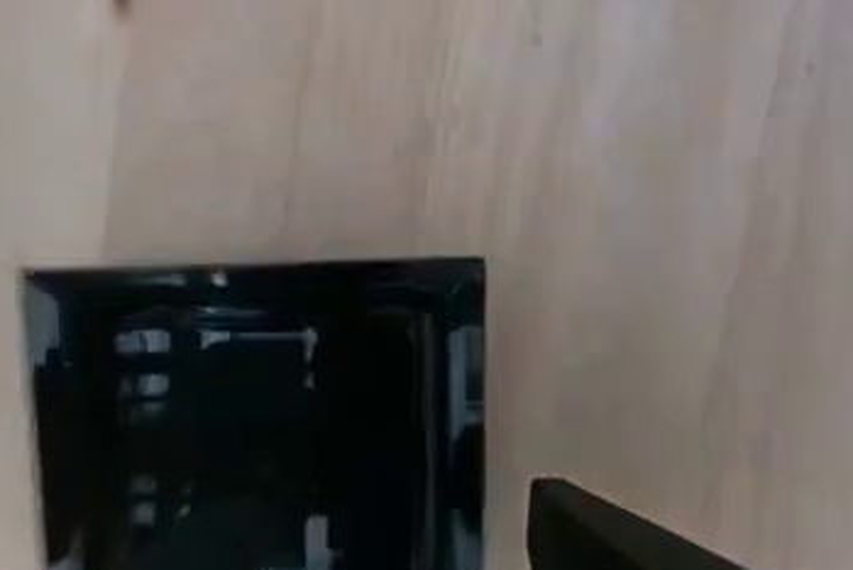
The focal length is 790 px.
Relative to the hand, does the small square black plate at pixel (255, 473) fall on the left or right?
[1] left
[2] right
[1]
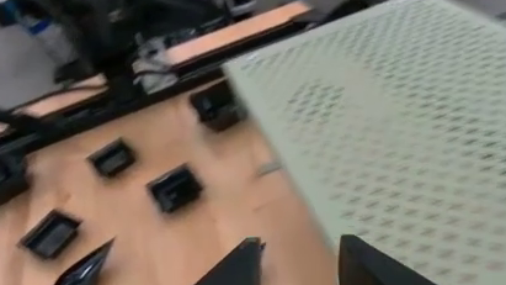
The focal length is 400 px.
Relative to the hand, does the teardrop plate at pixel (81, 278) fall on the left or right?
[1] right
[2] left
[2]
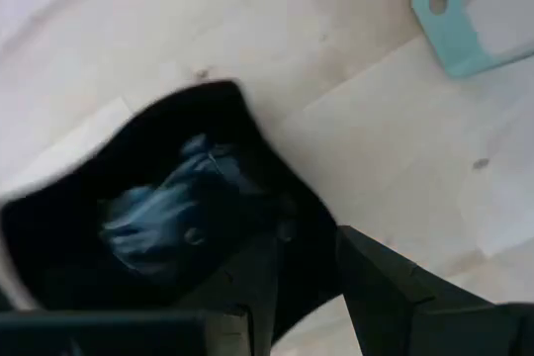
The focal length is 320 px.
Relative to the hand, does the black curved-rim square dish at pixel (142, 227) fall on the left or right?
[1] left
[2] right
[1]
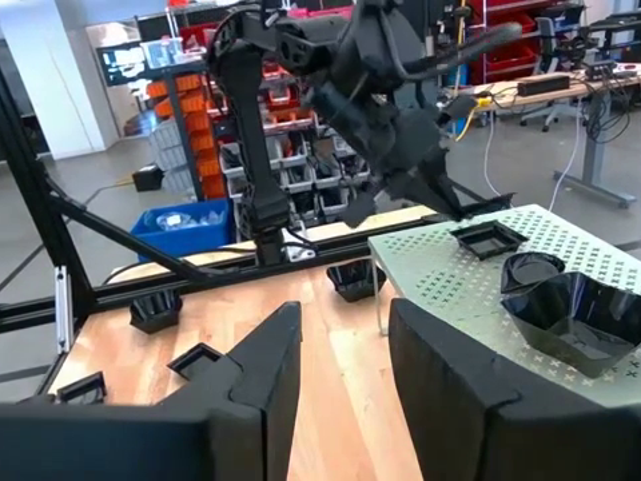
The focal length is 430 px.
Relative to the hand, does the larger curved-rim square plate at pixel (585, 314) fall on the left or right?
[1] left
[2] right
[2]
